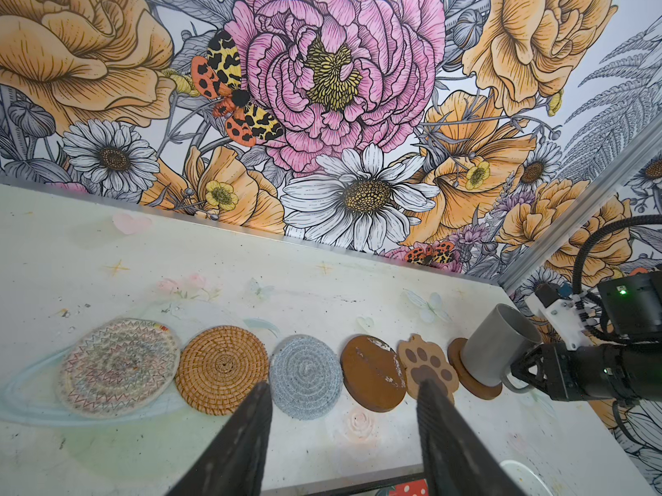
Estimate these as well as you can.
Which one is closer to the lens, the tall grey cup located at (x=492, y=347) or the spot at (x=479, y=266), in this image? the tall grey cup located at (x=492, y=347)
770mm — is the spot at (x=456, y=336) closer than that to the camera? yes
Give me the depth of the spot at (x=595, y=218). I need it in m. around 0.677m
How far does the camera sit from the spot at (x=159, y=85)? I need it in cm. around 42.4cm
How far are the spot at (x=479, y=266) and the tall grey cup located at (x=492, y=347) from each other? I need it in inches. around 16.1in
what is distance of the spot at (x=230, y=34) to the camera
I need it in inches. around 15.6in
